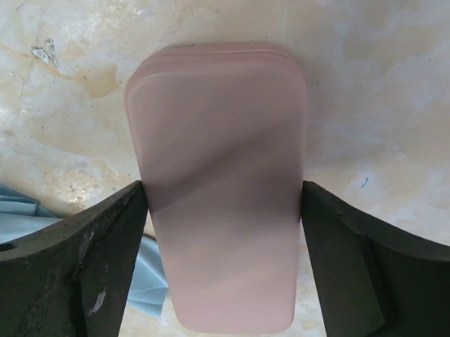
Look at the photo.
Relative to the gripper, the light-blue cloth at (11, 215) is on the left.
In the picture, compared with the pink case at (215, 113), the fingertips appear lower.
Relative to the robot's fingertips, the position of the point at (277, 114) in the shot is higher.
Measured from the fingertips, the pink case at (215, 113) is 1.8 inches away.
